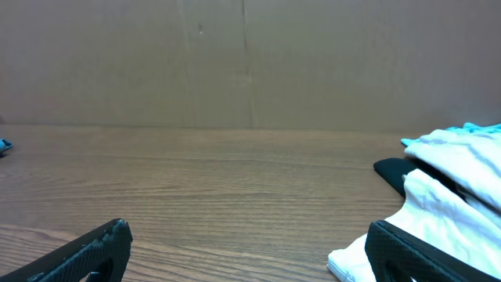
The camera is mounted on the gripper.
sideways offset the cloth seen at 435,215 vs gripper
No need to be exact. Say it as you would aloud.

twenty-three centimetres to the right

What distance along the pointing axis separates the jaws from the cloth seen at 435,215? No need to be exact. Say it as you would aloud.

seventeen centimetres

